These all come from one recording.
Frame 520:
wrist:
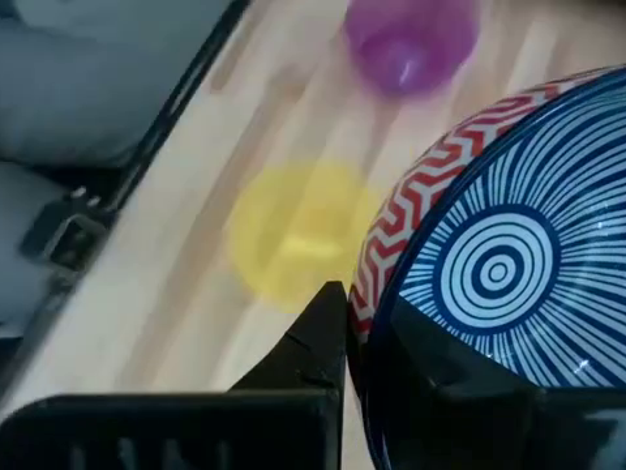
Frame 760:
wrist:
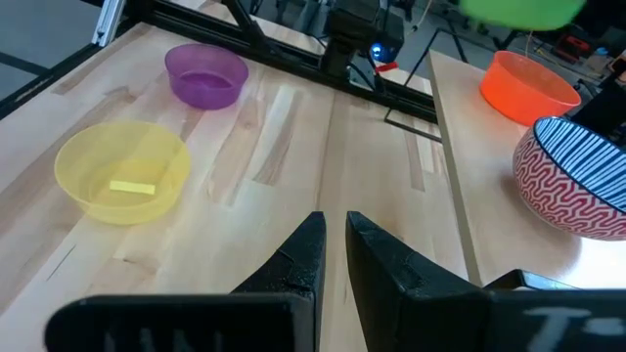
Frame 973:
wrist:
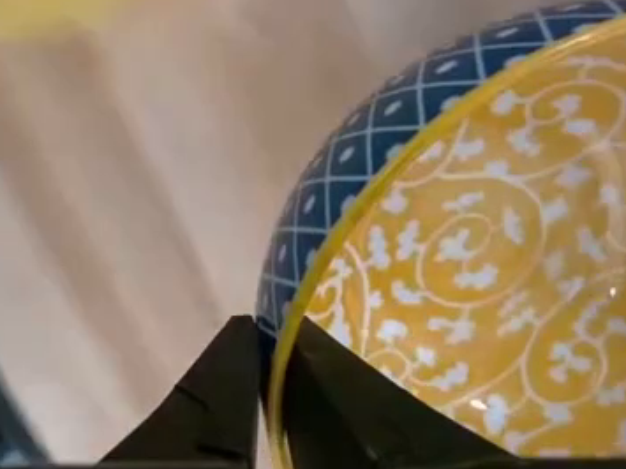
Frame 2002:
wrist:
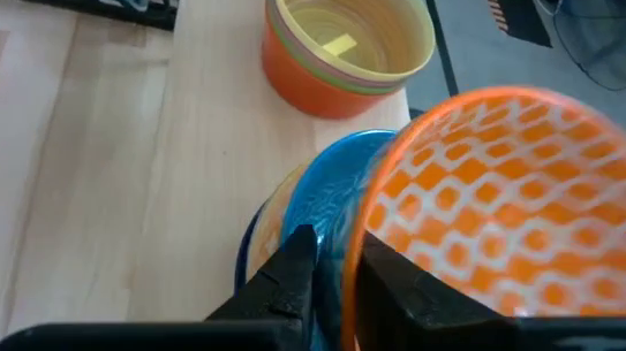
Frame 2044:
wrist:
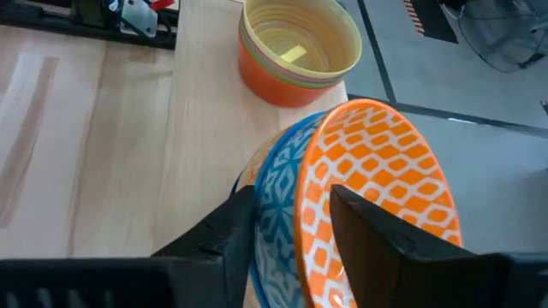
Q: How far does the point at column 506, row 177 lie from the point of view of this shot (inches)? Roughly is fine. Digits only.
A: 70
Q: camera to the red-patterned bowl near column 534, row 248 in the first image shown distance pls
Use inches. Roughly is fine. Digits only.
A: 5
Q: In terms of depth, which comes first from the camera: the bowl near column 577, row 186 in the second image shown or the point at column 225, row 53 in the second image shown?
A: bowl near column 577, row 186 in the second image shown
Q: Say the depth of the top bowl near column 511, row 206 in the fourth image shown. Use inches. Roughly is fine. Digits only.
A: 6
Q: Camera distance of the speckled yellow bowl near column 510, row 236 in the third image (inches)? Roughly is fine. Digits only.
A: 6
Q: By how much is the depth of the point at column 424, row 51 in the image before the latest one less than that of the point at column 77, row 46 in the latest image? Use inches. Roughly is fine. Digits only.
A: 6
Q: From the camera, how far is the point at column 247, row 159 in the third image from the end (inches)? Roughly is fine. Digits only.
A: 8
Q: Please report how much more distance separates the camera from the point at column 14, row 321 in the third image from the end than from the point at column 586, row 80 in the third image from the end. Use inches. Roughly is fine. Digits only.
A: 6
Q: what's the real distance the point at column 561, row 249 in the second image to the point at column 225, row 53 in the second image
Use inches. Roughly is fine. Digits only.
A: 20
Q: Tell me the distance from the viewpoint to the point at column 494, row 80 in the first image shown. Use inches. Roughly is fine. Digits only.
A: 16
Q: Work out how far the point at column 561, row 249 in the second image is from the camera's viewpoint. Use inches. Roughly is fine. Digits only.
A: 10
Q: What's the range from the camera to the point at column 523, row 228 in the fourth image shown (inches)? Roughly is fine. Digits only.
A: 6
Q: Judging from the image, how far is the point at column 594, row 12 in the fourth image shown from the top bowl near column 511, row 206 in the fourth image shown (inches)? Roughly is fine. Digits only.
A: 131
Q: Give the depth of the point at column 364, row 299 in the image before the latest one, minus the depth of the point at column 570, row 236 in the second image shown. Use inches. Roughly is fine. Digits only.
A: -8
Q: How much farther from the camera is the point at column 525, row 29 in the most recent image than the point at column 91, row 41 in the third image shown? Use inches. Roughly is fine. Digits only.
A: 90
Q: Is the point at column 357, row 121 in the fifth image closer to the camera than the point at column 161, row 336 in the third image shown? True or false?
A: True.
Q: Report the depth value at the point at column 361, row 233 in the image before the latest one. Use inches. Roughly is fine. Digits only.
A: 3
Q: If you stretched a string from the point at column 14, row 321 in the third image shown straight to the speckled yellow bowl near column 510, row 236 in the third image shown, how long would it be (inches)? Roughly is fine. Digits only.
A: 9
